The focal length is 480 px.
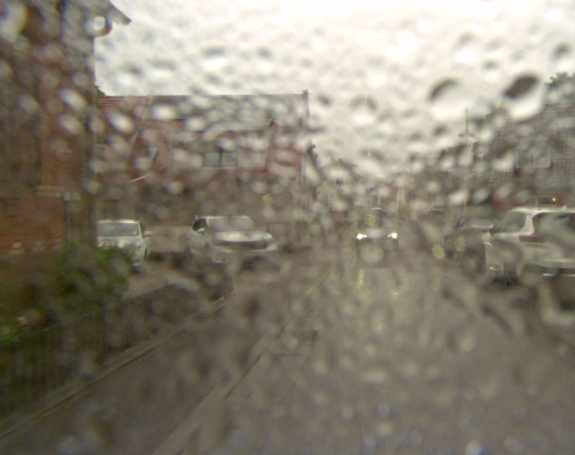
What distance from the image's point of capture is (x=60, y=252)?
24.8 feet

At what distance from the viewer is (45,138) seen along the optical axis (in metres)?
7.25

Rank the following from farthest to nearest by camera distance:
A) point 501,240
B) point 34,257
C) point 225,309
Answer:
point 501,240
point 225,309
point 34,257

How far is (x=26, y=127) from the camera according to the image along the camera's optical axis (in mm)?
6831

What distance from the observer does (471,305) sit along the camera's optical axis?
7.84m

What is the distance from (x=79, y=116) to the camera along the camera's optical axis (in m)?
7.82

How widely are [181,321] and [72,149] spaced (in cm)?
310

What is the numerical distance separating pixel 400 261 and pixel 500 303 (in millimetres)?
8014

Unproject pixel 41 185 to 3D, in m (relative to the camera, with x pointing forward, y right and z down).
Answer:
(7.18, -3.13, -0.55)

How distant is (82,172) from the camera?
788 cm

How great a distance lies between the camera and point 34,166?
700 centimetres

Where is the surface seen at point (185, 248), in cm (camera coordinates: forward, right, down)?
(1857, -343, 76)

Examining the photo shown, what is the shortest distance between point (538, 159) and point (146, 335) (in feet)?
77.1

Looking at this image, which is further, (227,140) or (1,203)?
(227,140)

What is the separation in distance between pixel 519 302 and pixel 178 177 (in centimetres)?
1853

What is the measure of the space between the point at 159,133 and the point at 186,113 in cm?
185

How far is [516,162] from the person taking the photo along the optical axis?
23.8 meters

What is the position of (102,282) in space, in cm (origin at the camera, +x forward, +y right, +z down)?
(714, -238, 73)

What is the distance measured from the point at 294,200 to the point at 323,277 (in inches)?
438

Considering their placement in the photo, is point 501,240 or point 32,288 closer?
point 32,288

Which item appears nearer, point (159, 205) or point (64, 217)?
point (64, 217)

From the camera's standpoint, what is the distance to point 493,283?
10.1 meters

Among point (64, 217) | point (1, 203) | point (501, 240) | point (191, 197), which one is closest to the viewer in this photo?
point (1, 203)
